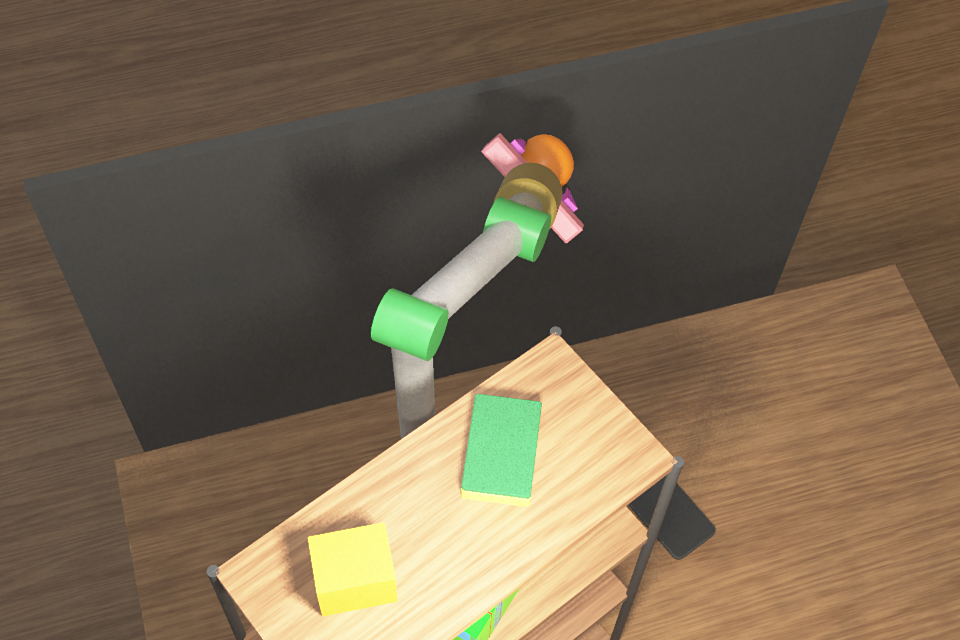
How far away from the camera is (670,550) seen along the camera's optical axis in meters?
1.856

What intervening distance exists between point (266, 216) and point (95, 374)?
3.366ft

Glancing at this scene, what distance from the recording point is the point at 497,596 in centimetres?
122.7

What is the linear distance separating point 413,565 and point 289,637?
126 millimetres

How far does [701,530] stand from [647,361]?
10.65 inches

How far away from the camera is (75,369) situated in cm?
282.9

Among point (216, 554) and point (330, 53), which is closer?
point (216, 554)

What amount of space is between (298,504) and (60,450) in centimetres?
103.4

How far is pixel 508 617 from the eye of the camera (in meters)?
1.411

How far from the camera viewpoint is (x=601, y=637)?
178.9cm

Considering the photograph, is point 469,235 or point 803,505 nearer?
point 803,505

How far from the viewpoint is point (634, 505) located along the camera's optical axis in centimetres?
188.7

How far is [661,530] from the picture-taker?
1870 millimetres

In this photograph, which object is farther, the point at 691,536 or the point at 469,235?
the point at 469,235

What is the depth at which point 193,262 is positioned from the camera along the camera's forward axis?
6.571ft

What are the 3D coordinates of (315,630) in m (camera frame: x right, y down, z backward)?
(-0.144, 0.272, -1.208)

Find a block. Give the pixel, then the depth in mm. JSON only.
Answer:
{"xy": [353, 569], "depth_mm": 1174}

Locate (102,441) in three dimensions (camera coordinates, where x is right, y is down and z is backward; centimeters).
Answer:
(-75.4, 24.3, -275.0)
